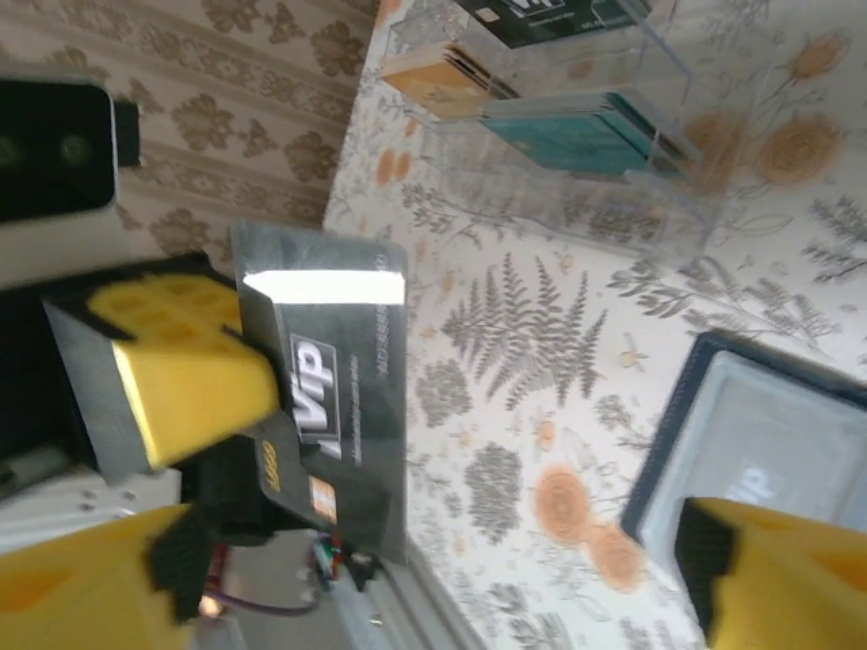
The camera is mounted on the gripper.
Between the card holder @ 576,133 and the dark credit card marked VIP @ 332,379, my fingertips are closest to the dark credit card marked VIP.
